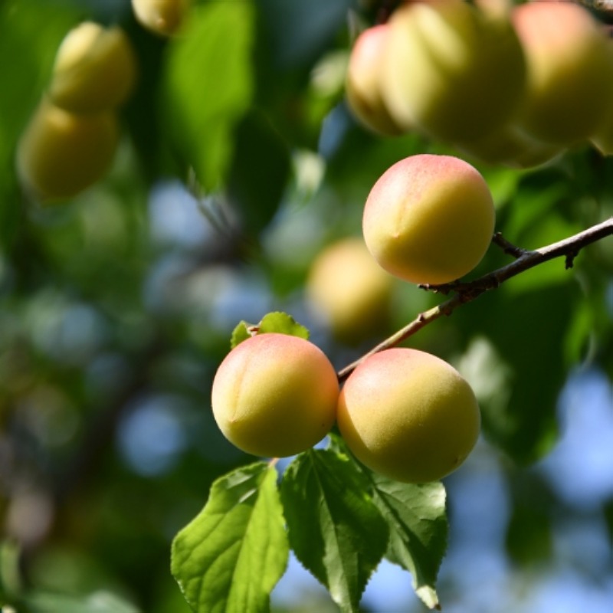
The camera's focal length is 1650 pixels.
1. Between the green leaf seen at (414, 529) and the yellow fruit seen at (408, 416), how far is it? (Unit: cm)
Roughly 5.9 cm in a straight line.
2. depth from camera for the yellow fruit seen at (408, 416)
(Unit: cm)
45.8 cm, roughly.
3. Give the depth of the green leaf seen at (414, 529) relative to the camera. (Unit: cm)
Roughly 50.3 cm.
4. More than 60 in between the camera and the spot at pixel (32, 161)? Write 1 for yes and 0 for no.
0
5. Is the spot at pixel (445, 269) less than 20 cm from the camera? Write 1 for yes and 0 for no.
0
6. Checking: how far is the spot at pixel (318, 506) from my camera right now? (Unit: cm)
I'd say 51.1 cm.
